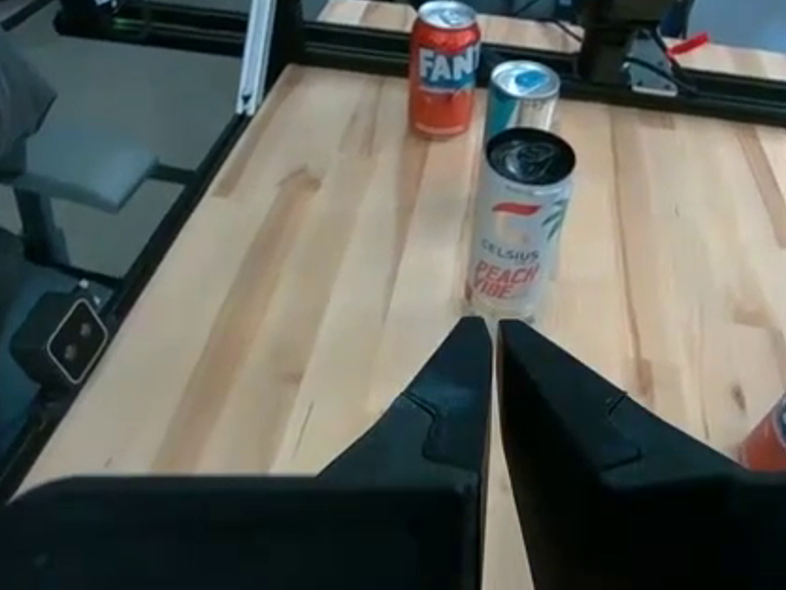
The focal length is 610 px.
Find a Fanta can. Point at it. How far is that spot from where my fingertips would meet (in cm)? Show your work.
Where the fingertips would meet: pixel (506, 350), depth ≈ 10.9 cm
Fanta can: pixel (445, 42), depth ≈ 55.2 cm
Ahead = object depth - fingertip depth = 55.2 - 10.9 = 44.3 cm
Right of the fingertips ≈ -1.1 cm
Down from the fingertips ≈ -20.2 cm
Distance = √(ahead² + right² + down²) = √(44.3² + (-1.1)² + (-20.2)²) = 48.7 cm
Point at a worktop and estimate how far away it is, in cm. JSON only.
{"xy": [319, 270], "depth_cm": 49.2}
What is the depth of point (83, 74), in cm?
207.3
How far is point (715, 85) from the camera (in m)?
0.71
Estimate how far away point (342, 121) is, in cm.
64.3
